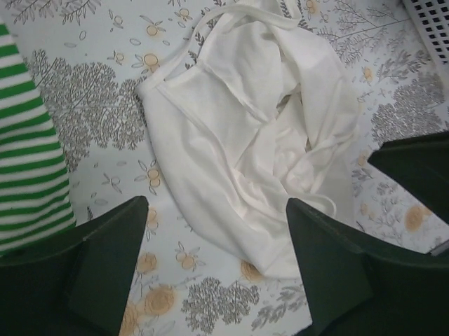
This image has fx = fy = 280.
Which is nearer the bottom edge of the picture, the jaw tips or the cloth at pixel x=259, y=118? The jaw tips are nearer the bottom of the picture than the cloth at pixel x=259, y=118.
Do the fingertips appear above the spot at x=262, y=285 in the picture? Yes.
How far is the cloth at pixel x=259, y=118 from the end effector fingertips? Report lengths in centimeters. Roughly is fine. Around 12 centimeters to the cloth at pixel x=259, y=118.
